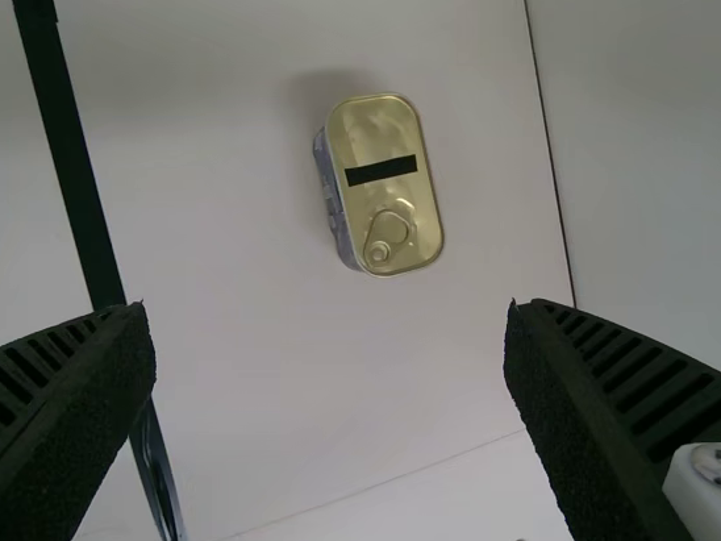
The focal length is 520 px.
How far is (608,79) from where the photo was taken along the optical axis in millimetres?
323

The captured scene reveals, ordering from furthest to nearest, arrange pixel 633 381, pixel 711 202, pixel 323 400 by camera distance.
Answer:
pixel 323 400, pixel 711 202, pixel 633 381

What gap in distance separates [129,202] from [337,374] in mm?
162

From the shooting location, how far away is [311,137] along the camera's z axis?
32.7cm

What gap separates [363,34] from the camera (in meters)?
0.336

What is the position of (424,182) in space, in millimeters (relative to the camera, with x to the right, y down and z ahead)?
(37, -51, 302)

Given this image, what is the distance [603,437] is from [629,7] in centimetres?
31.2

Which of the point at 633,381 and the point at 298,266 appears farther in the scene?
the point at 298,266

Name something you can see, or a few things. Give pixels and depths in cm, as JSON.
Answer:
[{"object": "tin", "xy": [383, 186], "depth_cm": 29.5}]

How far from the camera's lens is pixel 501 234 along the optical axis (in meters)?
0.368

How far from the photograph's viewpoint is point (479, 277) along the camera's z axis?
363 mm

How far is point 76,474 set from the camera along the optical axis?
82 mm

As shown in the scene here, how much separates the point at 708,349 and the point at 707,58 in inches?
6.35

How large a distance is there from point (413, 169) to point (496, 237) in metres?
0.100

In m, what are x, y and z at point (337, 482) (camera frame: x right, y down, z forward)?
(-0.015, 0.138, 0.334)

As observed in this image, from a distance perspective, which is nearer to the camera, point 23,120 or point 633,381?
point 633,381

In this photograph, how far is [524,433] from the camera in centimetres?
37.6

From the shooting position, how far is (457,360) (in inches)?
14.13
